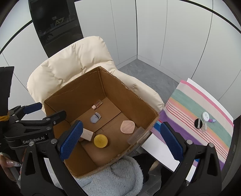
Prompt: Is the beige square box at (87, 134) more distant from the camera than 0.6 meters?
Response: no

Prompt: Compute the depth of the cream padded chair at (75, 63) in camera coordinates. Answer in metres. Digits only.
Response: 0.44

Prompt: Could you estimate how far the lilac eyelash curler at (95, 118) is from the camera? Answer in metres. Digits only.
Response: 0.44

